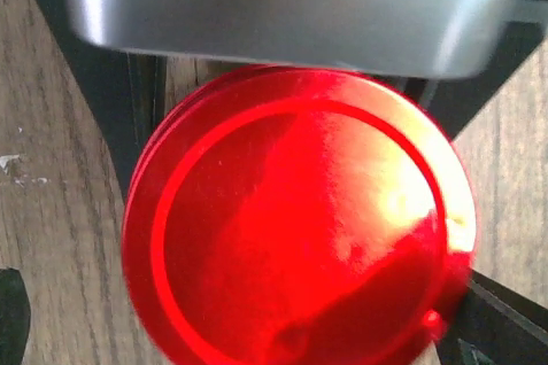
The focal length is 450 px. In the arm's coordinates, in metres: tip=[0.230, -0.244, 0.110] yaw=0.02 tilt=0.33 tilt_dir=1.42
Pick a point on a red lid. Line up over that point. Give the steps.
Red lid: at (299, 233)
Where the gripper would land: (229, 295)
Offset right in the picture: about 0.011 m
Offset up in the picture: about 0.019 m
Picture right, in the arm's axes = (cos(yaw), sin(yaw)) = (cos(0.02), sin(0.02)) = (1.000, 0.020)
Picture up, in the arm's axes = (-sin(yaw), cos(yaw)) = (-0.020, 1.000)
Move = offset right * picture right + offset up * picture up = 0.011 * (1.000, 0.020) + 0.019 * (-0.020, 1.000) = (0.011, 0.019) m
Target = tip + move = (0.230, -0.244) + (0.011, 0.019) = (0.241, -0.225) m
Distance to move = sqrt(0.011^2 + 0.019^2) = 0.022 m
Already lined up (within 0.02 m)? 0.022 >= 0.02, so no
